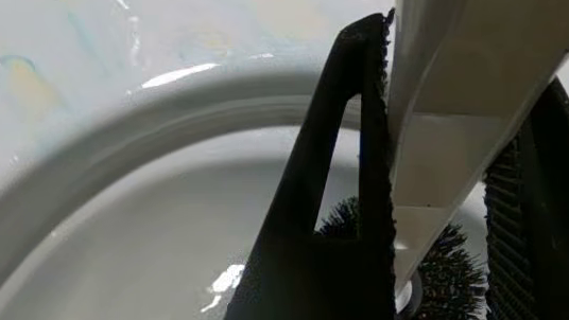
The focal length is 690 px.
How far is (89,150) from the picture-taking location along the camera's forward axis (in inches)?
10.06

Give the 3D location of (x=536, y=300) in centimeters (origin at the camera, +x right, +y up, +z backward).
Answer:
(2.9, -1.6, -7.9)

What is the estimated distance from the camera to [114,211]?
0.996 feet

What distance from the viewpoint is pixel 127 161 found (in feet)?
0.92

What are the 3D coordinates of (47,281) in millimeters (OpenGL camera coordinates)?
(-97, -49, -302)

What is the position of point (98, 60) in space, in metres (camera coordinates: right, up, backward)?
(-0.065, 0.035, -0.245)

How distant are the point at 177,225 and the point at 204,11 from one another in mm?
115

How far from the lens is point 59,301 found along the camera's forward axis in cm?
31.3

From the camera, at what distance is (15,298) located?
0.29 m

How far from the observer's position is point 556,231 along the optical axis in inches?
3.21

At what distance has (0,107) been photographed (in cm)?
24.0

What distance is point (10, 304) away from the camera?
29.3 centimetres

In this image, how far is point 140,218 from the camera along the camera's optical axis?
0.31 metres

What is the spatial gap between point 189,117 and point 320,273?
0.636ft
